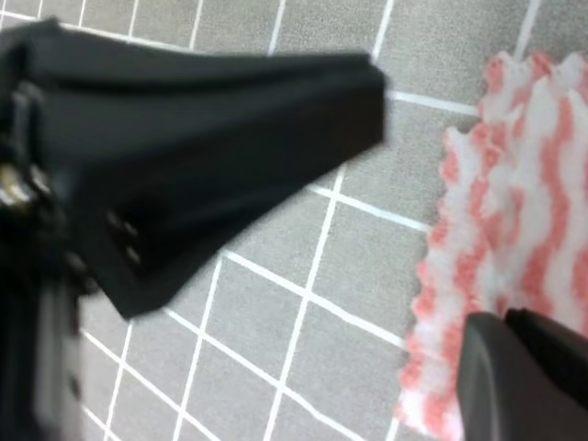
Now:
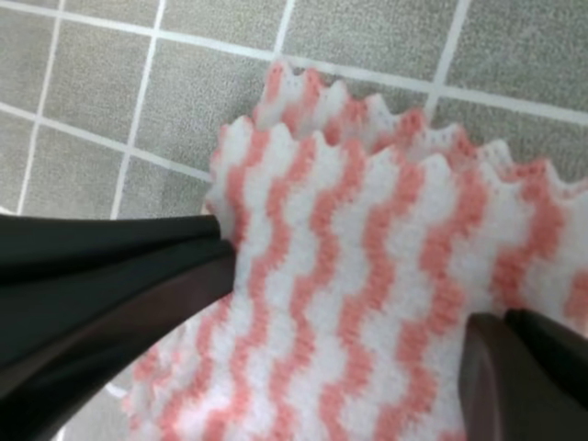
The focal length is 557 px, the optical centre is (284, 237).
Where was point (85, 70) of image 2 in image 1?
[320, 17]
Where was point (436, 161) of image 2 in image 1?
out of view
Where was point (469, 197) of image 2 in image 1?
out of view
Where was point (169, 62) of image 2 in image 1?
out of view
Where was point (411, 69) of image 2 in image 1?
out of view
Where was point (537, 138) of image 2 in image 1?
out of view
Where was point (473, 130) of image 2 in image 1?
out of view
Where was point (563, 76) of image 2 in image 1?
out of view
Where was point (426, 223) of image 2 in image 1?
out of view
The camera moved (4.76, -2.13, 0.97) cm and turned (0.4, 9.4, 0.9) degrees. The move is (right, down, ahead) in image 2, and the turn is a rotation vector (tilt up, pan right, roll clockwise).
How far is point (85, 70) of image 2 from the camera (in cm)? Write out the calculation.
Match in image 1: (320, 17)
Lens distortion: small
With the camera's turn undone = (320, 17) rotated by (-0.4, -9.4, -0.9) degrees = (225, 21)
Shift in x = 225 - 85 = 140 px
Pixels from centre = 225 - 284 = -59 px
Depth = (focal length · move right - pixels from centre · move ahead) / shift = (557 · 4.76 - (-59) · 0.97) / 140 = (2651.32 - (-57.23)) / 140 = 2708.55 / 140 = 19.3 cm
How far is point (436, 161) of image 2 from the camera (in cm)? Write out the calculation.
Match in image 1: out of view, so can't triangulate
Depth by eye ≈ 12.5 cm
